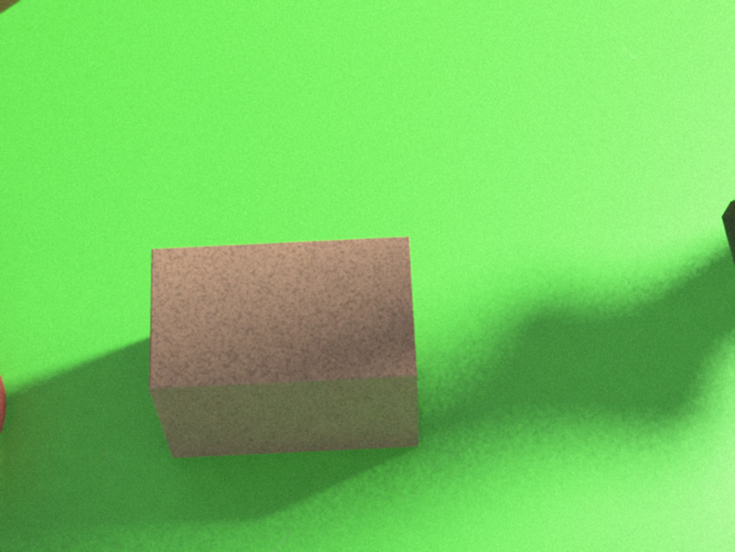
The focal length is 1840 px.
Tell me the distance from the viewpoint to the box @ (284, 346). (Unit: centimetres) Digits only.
81.2
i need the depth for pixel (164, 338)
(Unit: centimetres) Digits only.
81.5
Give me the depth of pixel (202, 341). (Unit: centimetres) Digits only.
81.4
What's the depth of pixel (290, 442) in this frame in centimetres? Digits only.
86.8
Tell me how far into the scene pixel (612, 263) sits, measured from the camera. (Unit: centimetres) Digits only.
92.0
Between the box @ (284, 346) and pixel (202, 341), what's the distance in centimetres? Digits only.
3.7
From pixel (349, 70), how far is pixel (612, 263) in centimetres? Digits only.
17.7
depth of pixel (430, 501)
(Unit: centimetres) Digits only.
86.7
